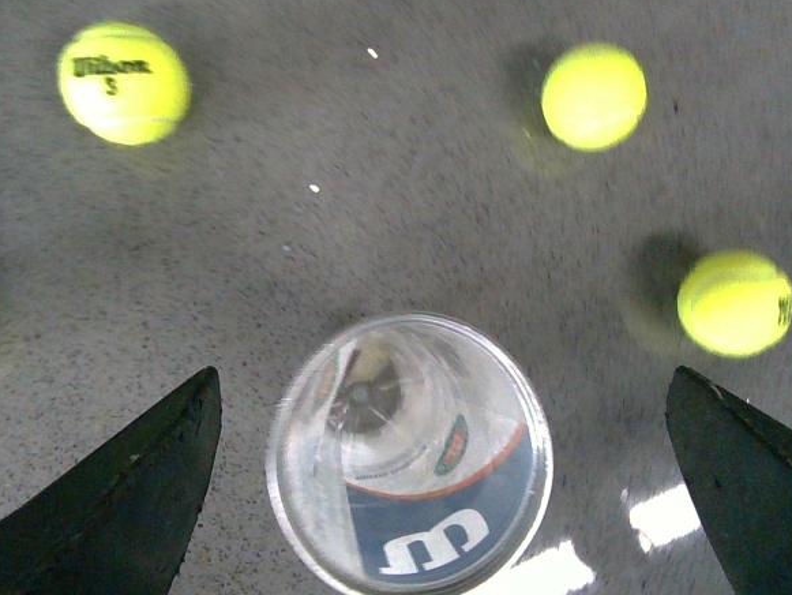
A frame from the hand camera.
How does the arm need to move the fingertips, in the gripper frame, to reach the ball @ (x=122, y=79)?
1. left: 15 cm / up: 1 cm / forward: 23 cm 2. right: 15 cm / up: 1 cm / forward: 23 cm
Answer: 1
